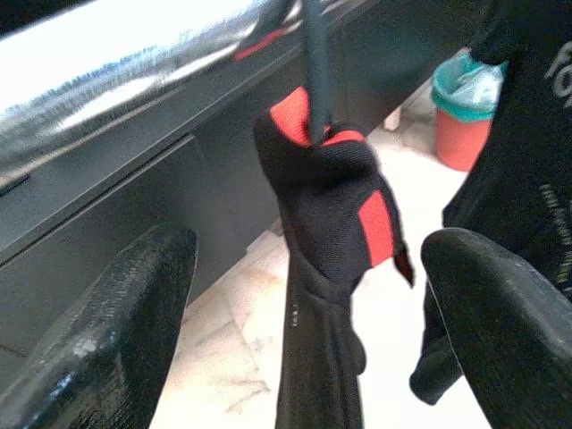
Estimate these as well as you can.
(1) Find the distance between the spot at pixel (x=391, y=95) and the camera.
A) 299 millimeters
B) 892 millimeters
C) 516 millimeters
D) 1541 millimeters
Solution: B
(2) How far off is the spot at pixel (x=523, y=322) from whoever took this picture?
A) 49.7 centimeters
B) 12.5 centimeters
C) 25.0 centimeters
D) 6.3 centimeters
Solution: D
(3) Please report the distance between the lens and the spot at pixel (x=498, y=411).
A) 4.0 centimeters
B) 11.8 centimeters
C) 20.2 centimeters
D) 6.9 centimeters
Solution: D
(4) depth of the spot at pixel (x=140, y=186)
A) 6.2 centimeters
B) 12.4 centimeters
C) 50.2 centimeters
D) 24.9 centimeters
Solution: C
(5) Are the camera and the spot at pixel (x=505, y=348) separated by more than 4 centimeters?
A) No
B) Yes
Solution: B
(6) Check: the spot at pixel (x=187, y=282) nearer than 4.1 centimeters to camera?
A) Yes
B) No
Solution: B
